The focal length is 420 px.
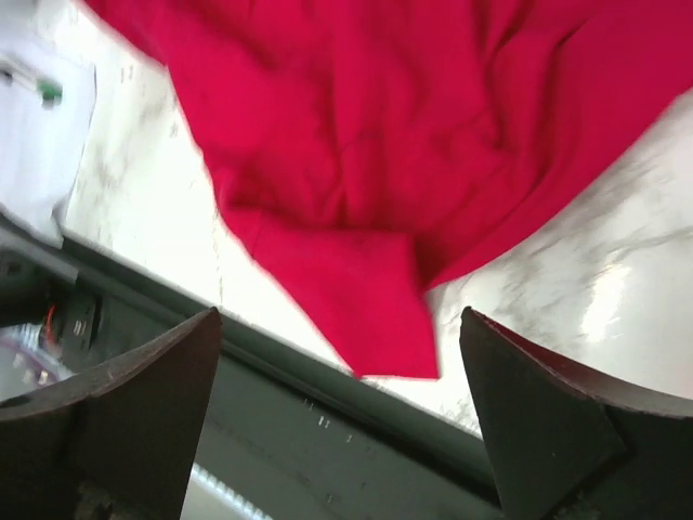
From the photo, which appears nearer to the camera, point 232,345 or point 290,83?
point 290,83

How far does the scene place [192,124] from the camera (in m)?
0.352

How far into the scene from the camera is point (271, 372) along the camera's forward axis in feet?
1.155

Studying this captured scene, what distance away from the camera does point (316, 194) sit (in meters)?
0.320

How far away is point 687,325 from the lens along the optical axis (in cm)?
22.5

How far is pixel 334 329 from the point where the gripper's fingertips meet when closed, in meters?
0.169

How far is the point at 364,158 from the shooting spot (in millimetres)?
300

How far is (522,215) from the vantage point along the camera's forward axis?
10.14 inches

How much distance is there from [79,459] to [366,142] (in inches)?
10.35

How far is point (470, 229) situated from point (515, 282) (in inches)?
1.71

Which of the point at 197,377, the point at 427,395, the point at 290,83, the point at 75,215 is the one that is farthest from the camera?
the point at 75,215

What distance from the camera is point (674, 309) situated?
0.746 ft

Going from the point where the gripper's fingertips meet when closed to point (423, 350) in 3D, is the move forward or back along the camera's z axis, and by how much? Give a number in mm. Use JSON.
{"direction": "forward", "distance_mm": 139}

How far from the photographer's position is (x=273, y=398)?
0.348 m

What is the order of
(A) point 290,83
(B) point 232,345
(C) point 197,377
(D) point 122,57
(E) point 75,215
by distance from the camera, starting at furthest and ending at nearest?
(E) point 75,215 > (D) point 122,57 > (B) point 232,345 > (A) point 290,83 > (C) point 197,377

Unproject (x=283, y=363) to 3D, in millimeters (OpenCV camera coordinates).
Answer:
(-50, 83, 345)

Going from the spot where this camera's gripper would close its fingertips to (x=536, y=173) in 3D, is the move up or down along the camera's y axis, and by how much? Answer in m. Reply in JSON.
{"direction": "up", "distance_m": 0.073}

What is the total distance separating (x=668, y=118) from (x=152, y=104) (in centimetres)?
40.2

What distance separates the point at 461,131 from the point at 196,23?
234 millimetres

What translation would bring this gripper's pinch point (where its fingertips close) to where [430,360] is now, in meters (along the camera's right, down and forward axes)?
(0.060, 0.046, 0.138)

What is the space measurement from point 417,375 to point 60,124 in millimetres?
463

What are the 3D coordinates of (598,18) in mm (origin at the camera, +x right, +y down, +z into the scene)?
(138, -132, 229)

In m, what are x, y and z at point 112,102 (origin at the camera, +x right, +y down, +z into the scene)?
(-0.234, -0.160, 0.423)

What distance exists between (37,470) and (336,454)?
0.961 feet

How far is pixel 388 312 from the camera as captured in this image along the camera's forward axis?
0.292m

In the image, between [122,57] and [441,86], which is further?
[122,57]
